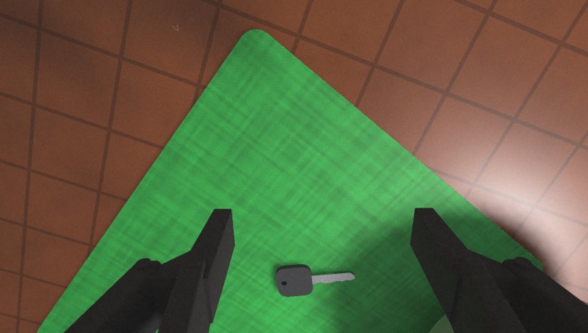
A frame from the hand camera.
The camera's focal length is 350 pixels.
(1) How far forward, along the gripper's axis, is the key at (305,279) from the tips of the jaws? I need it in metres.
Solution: 0.075 m
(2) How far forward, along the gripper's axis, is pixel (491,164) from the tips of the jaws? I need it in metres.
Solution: 0.078 m
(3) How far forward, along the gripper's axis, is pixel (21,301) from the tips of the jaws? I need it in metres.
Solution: 0.082 m
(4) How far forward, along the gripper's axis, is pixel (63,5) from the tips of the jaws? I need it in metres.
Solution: 0.081 m
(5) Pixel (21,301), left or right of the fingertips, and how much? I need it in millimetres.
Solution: left by 223 mm
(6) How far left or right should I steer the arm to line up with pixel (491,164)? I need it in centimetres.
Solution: right by 11.1 cm
